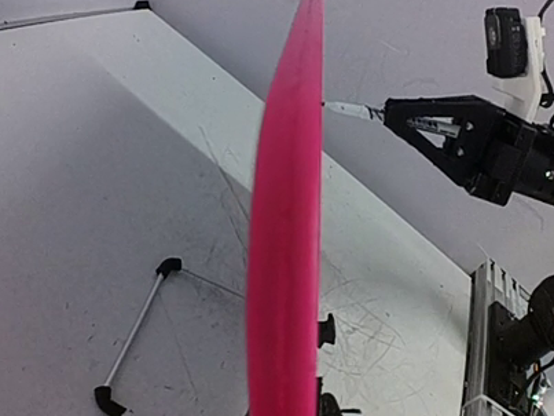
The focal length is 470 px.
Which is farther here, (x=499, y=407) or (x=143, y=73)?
(x=143, y=73)

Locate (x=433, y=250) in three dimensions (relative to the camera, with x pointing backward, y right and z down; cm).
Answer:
(-70.2, 24.3, 6.8)

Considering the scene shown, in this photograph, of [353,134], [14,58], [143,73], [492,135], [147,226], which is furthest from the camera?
[353,134]

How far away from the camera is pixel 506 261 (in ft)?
2.319

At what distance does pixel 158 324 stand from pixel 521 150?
0.306 meters

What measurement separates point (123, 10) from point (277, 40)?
0.905 feet

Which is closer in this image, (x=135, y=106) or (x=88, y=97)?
(x=88, y=97)

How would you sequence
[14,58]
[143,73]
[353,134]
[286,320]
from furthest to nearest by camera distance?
1. [353,134]
2. [143,73]
3. [14,58]
4. [286,320]

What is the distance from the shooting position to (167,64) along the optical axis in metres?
0.640

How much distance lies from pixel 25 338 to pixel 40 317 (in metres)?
0.021

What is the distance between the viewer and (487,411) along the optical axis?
475 millimetres

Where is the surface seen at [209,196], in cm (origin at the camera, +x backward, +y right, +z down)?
(-50.1, -7.2, -1.2)

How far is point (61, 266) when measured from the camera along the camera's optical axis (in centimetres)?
34.2

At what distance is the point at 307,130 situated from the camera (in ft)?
0.213

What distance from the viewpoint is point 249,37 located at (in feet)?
2.379

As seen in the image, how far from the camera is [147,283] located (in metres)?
0.381

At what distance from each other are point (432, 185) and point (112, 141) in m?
0.478

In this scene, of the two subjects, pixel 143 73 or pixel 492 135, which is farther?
pixel 143 73

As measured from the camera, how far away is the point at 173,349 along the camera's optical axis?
0.352m

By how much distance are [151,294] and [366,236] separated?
0.333 metres

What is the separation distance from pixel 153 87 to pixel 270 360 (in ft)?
1.865

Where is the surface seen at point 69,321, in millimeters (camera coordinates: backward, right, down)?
(-316, -152, 85)

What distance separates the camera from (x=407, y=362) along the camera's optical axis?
484mm
